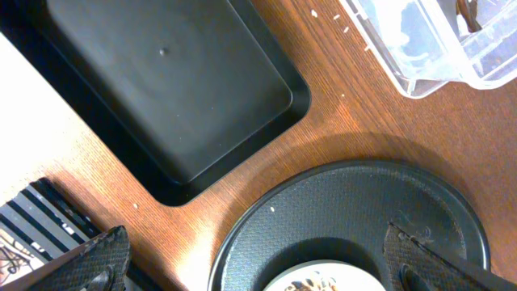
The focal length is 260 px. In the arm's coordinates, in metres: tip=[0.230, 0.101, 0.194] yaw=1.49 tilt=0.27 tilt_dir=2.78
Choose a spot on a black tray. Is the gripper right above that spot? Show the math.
Black tray: at (171, 71)
Going straight down, the gripper lands at: (245, 140)
Error right in the picture: about -0.077 m
Error up in the picture: about 0.075 m
Picture right, in the arm's axes = (cos(yaw), sin(yaw)) = (cos(1.49), sin(1.49)) = (0.081, 0.997)
Picture up, in the arm's axes = (-sin(yaw), cos(yaw)) = (-0.997, 0.081)
Move = error right * picture right + error up * picture up = -0.077 * (0.081, 0.997) + 0.075 * (-0.997, 0.081) = (-0.081, -0.071) m
New position = tip + move = (0.230, 0.101) + (-0.081, -0.071) = (0.149, 0.030) m
Distance to move = sqrt((-0.081)^2 + (-0.071)^2) = 0.108 m
Lined up (within 0.02 m)? 0.108 >= 0.02, so no
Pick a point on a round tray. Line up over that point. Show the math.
Round tray: at (318, 219)
Going straight down, the gripper lands at: (245, 140)
Error right in the picture: about 0.091 m
Error up in the picture: about -0.100 m
Picture right, in the arm's axes = (cos(yaw), sin(yaw)) = (cos(1.49), sin(1.49)) = (0.081, 0.997)
Picture up, in the arm's axes = (-sin(yaw), cos(yaw)) = (-0.997, 0.081)
Move = error right * picture right + error up * picture up = 0.091 * (0.081, 0.997) + (-0.100) * (-0.997, 0.081) = (0.107, 0.083) m
New position = tip + move = (0.230, 0.101) + (0.107, 0.083) = (0.337, 0.184) m
Distance to move = sqrt(0.107^2 + 0.083^2) = 0.135 m
Lined up already (within 0.02 m)? 0.135 >= 0.02, so no
